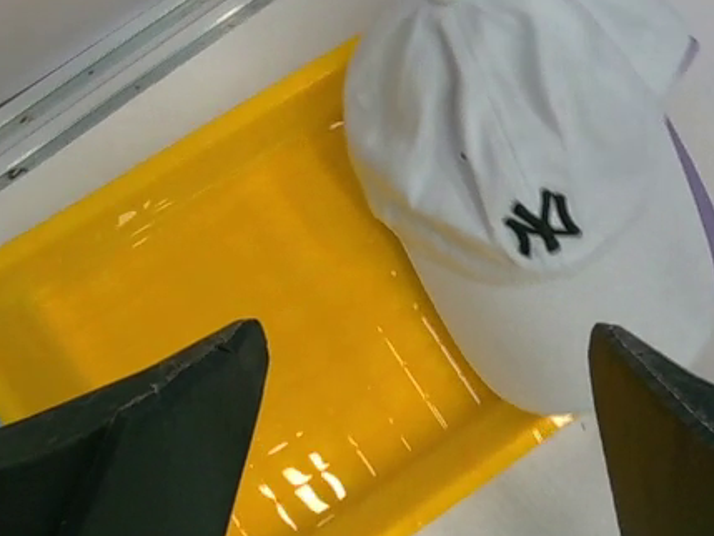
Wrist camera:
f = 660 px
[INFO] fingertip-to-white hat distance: 171 mm
